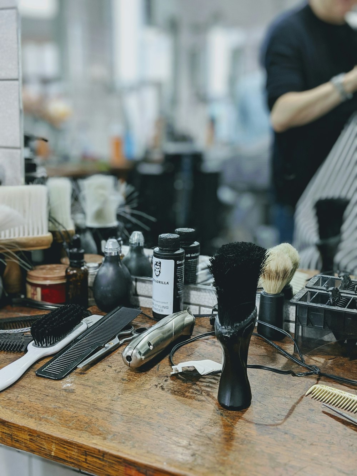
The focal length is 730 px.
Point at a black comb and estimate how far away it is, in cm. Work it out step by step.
Position in the image: (88, 344)
Opposite edges: (38, 376), (135, 308)
Apparent size = sqrt((135 - 38)**2 + (376 - 308)**2) = 118 px
Physical size ~ 14.1 cm
Distance = focal length * physical size / apparent size = 730 * 14.1 / 118 = 87.2 cm
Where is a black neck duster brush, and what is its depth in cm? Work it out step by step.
Position in the image: (235, 316)
Opposite edges: (232, 409), (239, 242)
Apparent size = sqrt((239 - 232)**2 + (409 - 242)**2) = 167 px
Physical size ~ 16.6 cm
Distance = focal length * physical size / apparent size = 730 * 16.6 / 167 = 72.6 cm
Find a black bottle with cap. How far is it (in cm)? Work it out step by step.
Position in the image: (167, 276)
Opposite edges: (165, 317), (169, 233)
Apparent size = sqrt((169 - 165)**2 + (317 - 233)**2) = 84 px
Physical size ~ 10.9 cm
Distance = focal length * physical size / apparent size = 730 * 10.9 / 84 = 94.7 cm
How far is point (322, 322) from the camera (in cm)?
84.1
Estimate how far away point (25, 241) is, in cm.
102.8
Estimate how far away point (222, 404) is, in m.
0.74
